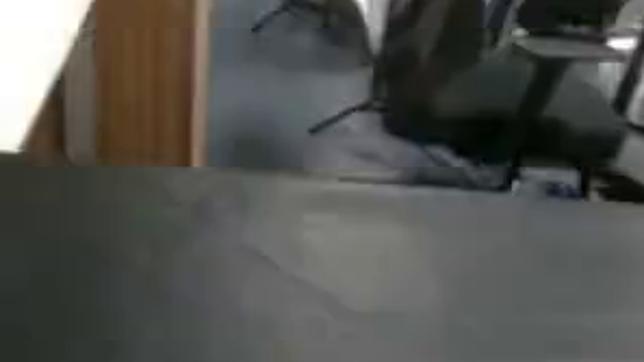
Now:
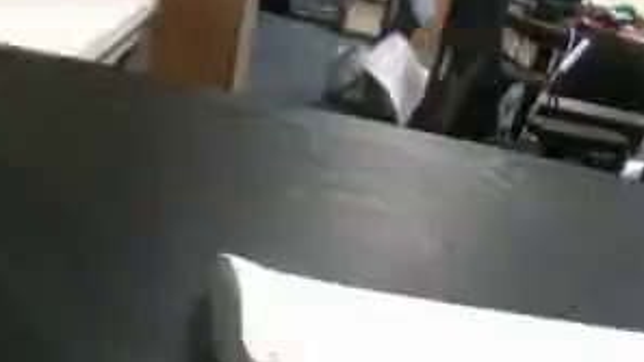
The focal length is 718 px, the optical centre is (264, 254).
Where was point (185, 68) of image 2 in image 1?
[137, 40]
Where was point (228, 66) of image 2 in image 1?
[187, 39]
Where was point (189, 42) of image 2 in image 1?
[139, 11]
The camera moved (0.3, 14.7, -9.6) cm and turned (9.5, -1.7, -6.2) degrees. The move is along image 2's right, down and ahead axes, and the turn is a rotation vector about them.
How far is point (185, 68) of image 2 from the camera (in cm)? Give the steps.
Match in image 1: (137, 40)
Lens distortion: small
Without the rotation = (137, 40) rotated by (-9.5, 1.7, 6.2) degrees = (180, 154)
Disparity in y = 154 - 68 = 86 px
Pixels from centre = 154 - 254 = -100 px
Depth = (focal length · move down - pixels from centre · move ahead) / disparity = (718 · 14.7 - (-100) · (-9.6)) / 86 = (10554.6 - 960) / 86 = 9594.6 / 86 = 111.6 cm
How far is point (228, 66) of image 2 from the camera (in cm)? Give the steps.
Match in image 1: (187, 39)
Lens distortion: small
Without the rotation = (187, 39) rotated by (-9.5, 1.7, 6.2) degrees = (227, 158)
Disparity in y = 158 - 66 = 92 px
Pixels from centre = 158 - 254 = -96 px
Depth = (focal length · move down - pixels from centre · move ahead) / disparity = (718 · 14.7 - (-96) · (-9.6)) / 92 = (10554.6 - 921.6) / 92 = 9633 / 92 = 104.7 cm
